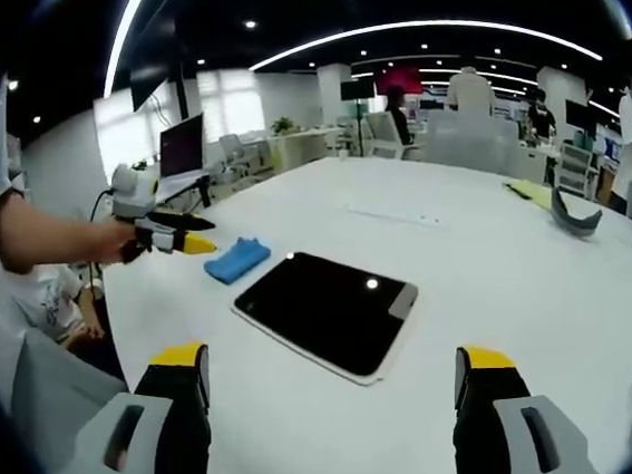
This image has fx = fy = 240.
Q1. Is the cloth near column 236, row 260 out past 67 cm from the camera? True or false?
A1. False

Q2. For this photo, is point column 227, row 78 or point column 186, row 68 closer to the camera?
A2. It's point column 186, row 68.

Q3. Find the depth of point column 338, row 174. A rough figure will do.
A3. Roughly 89 cm.

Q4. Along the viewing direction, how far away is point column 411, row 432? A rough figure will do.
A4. About 14 cm.

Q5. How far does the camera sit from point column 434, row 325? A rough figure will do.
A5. 24 cm.

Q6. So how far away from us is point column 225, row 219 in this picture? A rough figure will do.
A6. The camera is 65 cm from point column 225, row 219.

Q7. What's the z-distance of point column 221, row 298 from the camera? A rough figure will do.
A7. It's roughly 35 cm from the lens.

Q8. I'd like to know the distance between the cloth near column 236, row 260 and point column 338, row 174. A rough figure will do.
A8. Roughly 61 cm.

